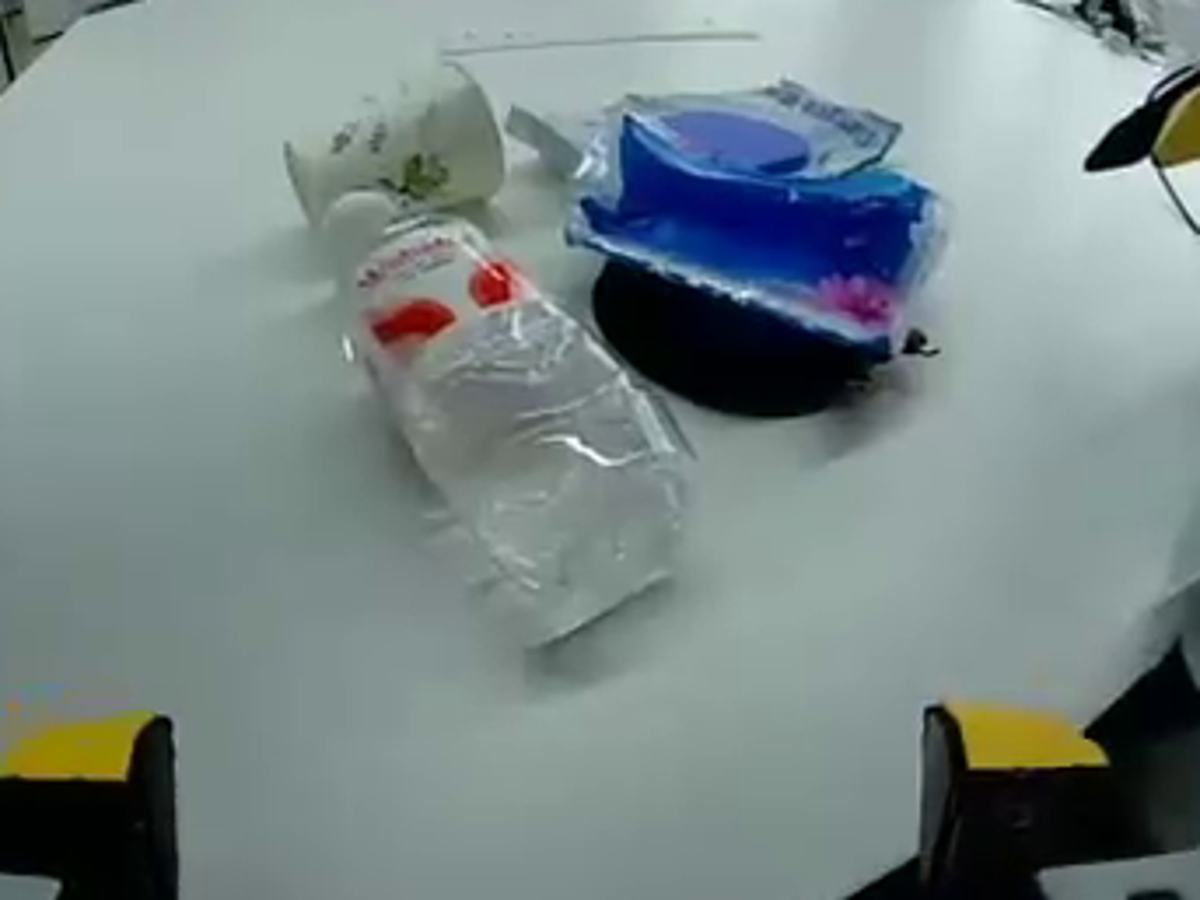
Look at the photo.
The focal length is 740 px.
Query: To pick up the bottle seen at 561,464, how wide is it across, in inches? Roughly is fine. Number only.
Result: 2
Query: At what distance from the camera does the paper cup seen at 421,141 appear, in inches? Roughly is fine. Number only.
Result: 11
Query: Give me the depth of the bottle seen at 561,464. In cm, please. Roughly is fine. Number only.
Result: 18
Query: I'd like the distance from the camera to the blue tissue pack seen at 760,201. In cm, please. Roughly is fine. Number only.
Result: 26
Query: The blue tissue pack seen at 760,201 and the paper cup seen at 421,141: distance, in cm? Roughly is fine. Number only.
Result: 14
